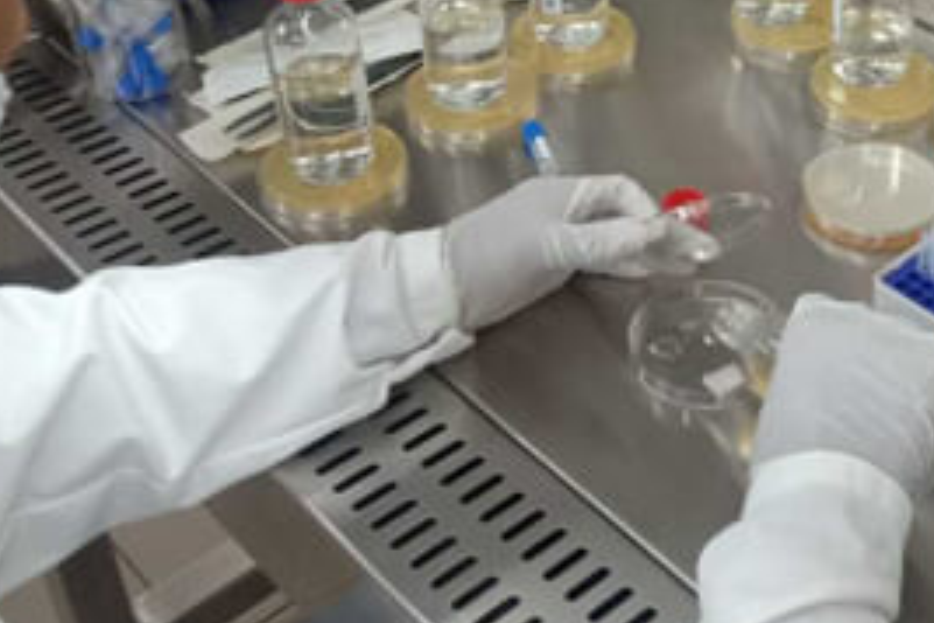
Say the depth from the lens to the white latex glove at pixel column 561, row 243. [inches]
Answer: 35.5
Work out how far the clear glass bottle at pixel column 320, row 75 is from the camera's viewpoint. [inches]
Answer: 40.5
